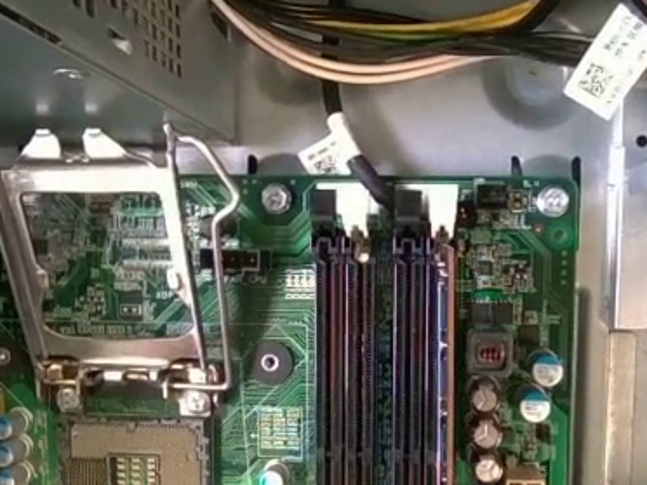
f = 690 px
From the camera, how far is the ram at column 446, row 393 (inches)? 6.6 inches.
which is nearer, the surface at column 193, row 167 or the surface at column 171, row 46 The surface at column 171, row 46.
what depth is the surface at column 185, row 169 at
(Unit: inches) 7.6 inches.
